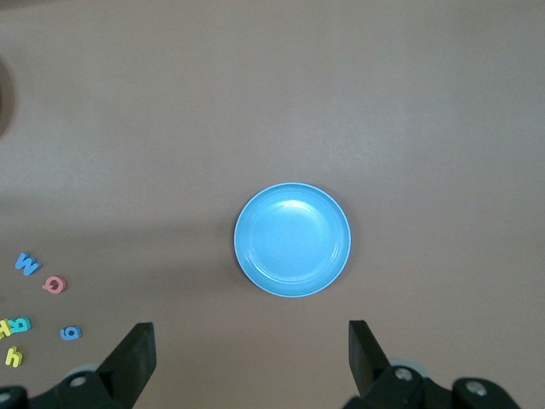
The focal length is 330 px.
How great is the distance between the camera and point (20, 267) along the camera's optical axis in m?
0.60

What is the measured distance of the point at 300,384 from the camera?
1.982ft

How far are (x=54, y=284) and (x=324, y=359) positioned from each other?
0.52 m

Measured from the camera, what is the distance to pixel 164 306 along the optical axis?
0.60 m

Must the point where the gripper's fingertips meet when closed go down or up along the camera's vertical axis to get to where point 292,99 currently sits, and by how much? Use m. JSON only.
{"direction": "up", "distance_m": 0.242}

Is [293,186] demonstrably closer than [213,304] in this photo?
Yes

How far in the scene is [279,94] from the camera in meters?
0.56

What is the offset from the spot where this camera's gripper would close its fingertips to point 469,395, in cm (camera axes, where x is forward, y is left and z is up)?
(-7.1, -6.6, 0.6)

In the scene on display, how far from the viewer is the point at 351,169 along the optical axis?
0.57 m

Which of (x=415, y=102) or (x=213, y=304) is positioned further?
(x=213, y=304)

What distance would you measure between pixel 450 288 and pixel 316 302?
23.9cm

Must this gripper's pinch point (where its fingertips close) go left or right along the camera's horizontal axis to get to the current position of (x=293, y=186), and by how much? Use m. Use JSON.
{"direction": "right", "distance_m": 0.042}

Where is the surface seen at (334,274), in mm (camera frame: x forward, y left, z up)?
(564, -102, -118)

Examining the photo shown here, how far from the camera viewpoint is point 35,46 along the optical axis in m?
0.57

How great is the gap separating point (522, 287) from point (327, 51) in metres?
0.53

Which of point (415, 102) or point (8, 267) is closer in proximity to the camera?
point (415, 102)

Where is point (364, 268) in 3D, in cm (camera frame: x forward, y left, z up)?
(58.2, -16.0, -11.1)

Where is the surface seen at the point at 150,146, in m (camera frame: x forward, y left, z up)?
(0.579, 0.219, 0.105)

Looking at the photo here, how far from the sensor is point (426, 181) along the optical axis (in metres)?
0.57

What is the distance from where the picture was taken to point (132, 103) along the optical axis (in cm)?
57.5

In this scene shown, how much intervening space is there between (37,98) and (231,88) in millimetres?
349

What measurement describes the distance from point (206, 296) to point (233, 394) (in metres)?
0.19

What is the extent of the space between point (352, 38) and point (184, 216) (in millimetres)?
420

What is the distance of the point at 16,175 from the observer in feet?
1.94

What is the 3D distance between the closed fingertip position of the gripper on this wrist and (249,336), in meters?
0.47
